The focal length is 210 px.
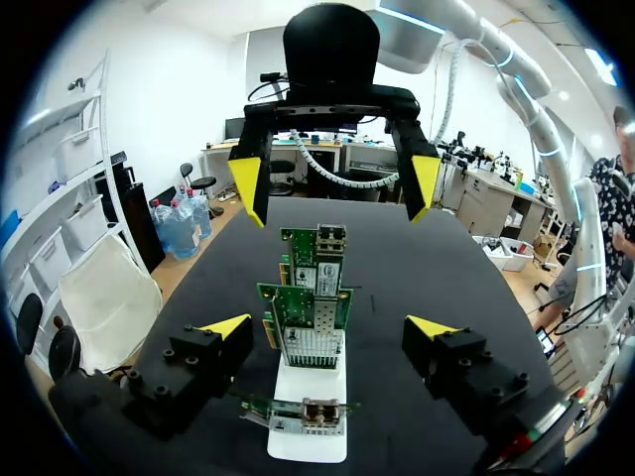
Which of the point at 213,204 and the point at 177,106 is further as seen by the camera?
the point at 213,204

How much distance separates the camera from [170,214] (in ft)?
4.45

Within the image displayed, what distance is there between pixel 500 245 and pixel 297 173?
266.5cm

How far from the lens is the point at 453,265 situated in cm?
39.9

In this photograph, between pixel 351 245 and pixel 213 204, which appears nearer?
pixel 351 245

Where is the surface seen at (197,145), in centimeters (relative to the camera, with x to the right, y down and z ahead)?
(-164.7, -124.0, 208.1)

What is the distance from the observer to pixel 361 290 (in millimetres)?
338

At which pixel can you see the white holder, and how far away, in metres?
(308, 384), 0.194 metres

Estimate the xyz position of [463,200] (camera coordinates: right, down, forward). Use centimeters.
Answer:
(137.7, -41.9, 174.8)

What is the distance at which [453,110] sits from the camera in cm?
210.5

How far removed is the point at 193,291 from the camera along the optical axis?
305 mm

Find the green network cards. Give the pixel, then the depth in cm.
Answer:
(310, 316), 15.2 cm

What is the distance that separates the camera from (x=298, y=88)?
0.13 metres

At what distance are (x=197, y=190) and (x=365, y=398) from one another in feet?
8.41

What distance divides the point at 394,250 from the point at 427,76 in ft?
10.13

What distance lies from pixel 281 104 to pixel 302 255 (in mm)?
145

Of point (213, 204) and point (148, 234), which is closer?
point (148, 234)

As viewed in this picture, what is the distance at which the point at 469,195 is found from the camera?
1647 mm

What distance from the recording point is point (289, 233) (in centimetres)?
20.3
